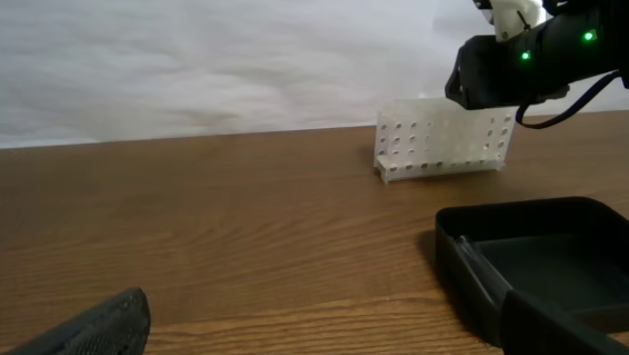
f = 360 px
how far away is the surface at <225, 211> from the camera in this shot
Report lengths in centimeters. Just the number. 43
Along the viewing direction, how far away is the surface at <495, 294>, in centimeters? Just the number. 31
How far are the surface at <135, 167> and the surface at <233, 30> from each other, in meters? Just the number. 0.25
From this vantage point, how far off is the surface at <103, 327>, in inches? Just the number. 3
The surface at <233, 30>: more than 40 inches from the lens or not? nope
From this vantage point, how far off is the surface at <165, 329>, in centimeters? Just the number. 29
